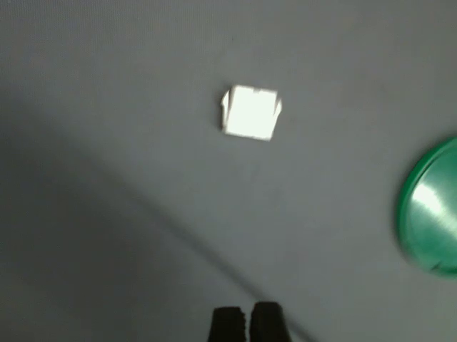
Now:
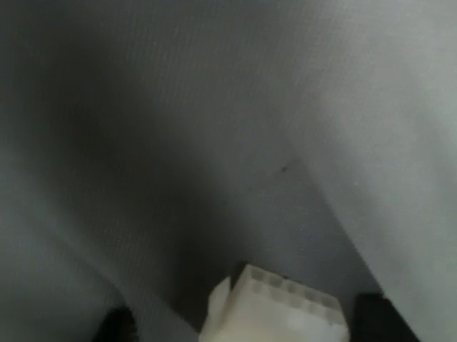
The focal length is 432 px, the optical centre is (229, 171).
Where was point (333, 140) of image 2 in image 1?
[245, 30]
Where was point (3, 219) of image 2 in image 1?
[128, 96]
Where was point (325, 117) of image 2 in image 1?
[239, 21]
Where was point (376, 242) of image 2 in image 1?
[275, 70]
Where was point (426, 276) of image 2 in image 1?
[300, 80]
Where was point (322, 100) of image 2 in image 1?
[236, 15]
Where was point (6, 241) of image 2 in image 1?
[130, 106]
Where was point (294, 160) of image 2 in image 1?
[233, 41]
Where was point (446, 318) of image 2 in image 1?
[317, 99]
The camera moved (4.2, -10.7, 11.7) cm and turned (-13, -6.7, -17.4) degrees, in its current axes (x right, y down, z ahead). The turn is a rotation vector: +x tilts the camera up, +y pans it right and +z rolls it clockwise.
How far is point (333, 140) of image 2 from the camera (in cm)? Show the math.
Same point in image 1: (245, 30)
Lens distortion: small
Without the rotation = (245, 30) rotated by (13, 6.7, 17.4) degrees = (363, -70)
Parallax in y = -70 - 140 = -210 px
Pixels from centre = -70 - 171 = -241 px
Depth = (focal length * move down - pixels from centre * move ahead) / parallax = (432 * (-10.7) - (-241) * 11.7) / (-210) = (-4622.4 - (-2819.7)) / (-210) = -1802.7 / (-210) = 8.6 cm
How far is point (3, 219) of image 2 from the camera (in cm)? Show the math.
Same point in image 1: (128, 96)
Lens distortion: small
Without the rotation = (128, 96) rotated by (13, 6.7, 17.4) degrees = (218, -29)
Parallax in y = -29 - 219 = -248 px
Pixels from centre = -29 - 171 = -200 px
Depth = (focal length * move down - pixels from centre * move ahead) / parallax = (432 * (-10.7) - (-200) * 11.7) / (-248) = (-4622.4 - (-2340)) / (-248) = -2282.4 / (-248) = 9.2 cm
